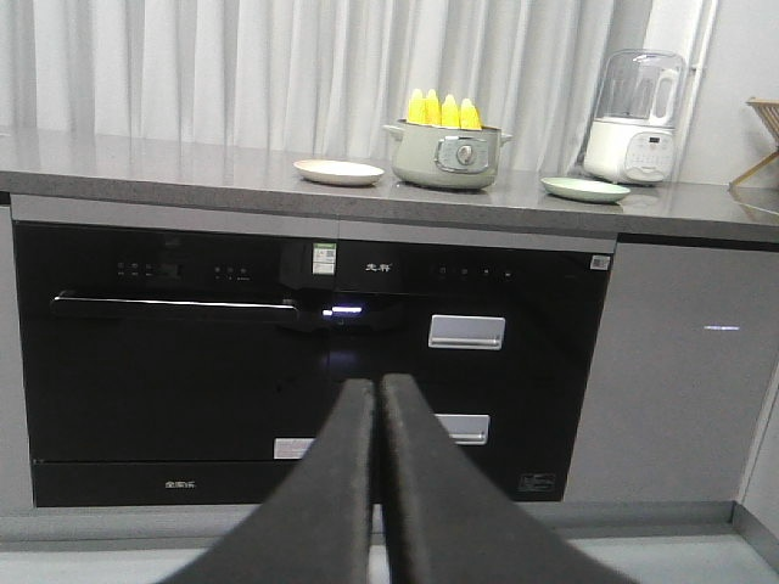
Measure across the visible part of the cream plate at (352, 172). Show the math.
Physical size ~ 17.5 cm
Endpoints: (298, 169), (382, 175)
Size in the image = sqrt((382 - 298)**2 + (175 - 169)**2) = 84 px
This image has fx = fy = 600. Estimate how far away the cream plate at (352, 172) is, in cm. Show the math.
Distance from the camera = focal length * physical size / size in the image = 600 * 17.5 / 84 = 125.0 cm
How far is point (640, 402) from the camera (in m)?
1.403
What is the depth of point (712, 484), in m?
1.511
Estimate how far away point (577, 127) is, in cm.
182.2
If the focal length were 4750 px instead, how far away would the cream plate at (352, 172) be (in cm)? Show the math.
Distance from the camera = focal length * physical size / size in the image = 4750 * 17.5 / 84 = 989.6 cm
